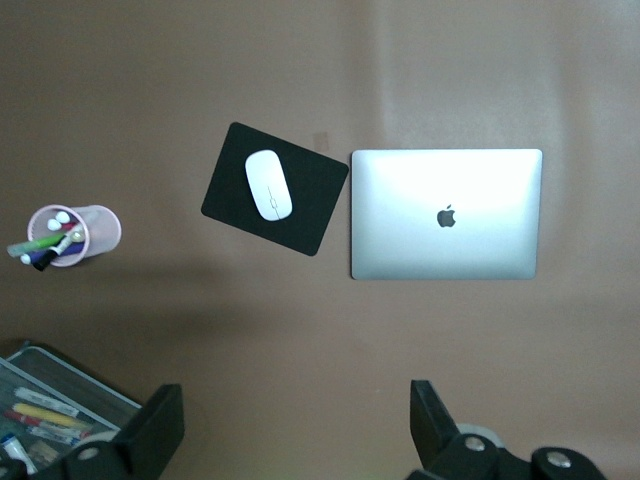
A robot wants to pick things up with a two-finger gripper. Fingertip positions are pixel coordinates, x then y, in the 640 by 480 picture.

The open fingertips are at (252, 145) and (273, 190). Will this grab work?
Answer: No

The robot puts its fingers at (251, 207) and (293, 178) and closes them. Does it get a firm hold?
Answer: Yes

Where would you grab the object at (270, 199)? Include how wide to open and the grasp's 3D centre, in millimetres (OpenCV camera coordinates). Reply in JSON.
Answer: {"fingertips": [[248, 192], [291, 179]], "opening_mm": 75, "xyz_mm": [-86, -95, 631]}

